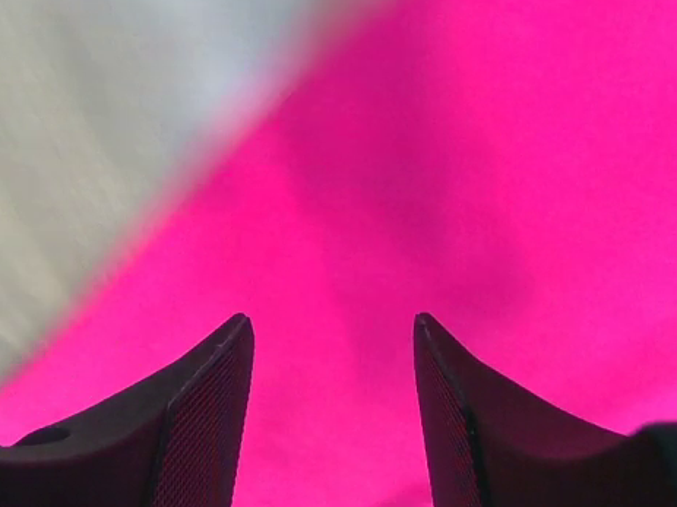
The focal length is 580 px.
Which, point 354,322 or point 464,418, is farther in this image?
point 354,322

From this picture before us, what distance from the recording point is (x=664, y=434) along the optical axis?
34 mm

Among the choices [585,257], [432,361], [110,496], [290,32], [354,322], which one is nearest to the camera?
[110,496]

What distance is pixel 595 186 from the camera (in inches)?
6.80

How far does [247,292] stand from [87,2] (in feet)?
0.339

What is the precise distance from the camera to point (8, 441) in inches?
10.26

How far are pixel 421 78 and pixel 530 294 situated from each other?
0.083 metres

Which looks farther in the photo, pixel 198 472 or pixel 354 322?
pixel 354 322

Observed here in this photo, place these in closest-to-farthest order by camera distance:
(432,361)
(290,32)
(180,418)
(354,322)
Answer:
(180,418) < (432,361) < (290,32) < (354,322)

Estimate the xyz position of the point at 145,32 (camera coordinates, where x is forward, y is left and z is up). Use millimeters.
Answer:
(168, 56, 65)

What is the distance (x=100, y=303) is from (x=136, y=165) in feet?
0.192

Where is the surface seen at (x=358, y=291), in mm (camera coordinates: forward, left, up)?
(200, -7, -13)

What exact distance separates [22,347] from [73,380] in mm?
24

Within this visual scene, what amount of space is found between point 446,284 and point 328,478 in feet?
0.367

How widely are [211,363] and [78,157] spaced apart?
11.4 cm

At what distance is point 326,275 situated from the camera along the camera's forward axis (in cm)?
19.8

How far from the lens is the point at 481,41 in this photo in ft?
0.506

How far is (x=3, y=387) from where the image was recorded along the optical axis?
24.6cm

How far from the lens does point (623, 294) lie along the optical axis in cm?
19.0

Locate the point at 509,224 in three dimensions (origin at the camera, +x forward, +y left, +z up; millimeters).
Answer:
(181, -54, 9)

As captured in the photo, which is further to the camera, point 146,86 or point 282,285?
point 282,285

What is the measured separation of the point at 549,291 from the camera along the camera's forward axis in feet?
0.632

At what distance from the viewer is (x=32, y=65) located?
176 mm
